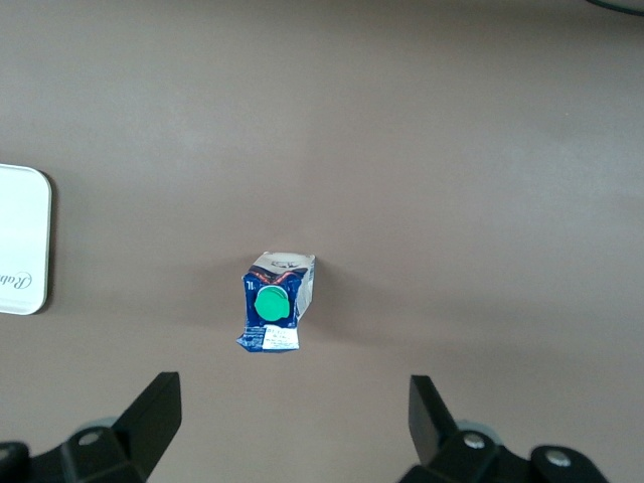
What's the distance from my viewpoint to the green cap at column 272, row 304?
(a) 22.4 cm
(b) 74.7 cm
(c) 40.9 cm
c
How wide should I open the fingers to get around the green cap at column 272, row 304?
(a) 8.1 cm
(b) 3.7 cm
b
